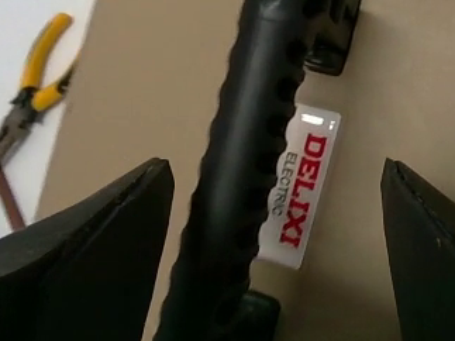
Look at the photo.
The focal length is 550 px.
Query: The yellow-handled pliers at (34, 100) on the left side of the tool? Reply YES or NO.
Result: YES
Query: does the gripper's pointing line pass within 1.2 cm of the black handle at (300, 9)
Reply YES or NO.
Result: NO
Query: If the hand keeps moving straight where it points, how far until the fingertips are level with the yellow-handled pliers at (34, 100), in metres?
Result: 0.236 m
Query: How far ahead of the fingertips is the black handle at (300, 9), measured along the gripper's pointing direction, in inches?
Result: 1.6 in
